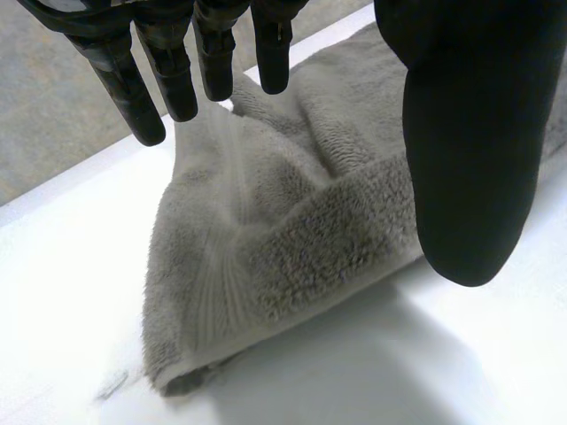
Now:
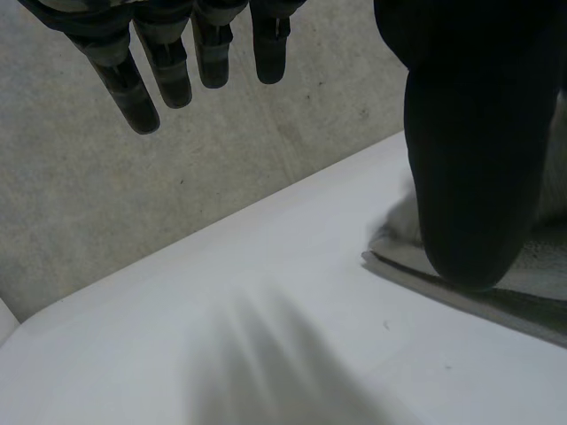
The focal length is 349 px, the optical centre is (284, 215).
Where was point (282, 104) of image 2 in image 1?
out of view
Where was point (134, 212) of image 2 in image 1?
[68, 108]
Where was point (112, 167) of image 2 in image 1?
[31, 56]
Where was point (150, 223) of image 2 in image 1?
[89, 120]
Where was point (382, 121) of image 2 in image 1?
[335, 0]
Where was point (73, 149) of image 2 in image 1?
out of view
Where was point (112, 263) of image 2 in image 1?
[55, 164]
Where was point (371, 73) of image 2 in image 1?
out of view
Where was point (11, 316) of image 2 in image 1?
out of view
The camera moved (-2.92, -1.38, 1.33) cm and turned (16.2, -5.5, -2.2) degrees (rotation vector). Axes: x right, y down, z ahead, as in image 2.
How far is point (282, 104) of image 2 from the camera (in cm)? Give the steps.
Same point in image 1: out of view, so can't triangulate
Depth by eye ≈ 70.2 cm
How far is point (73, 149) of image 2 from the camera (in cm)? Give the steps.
Same point in image 1: out of view, so can't triangulate
Depth by eye ≈ 59.1 cm
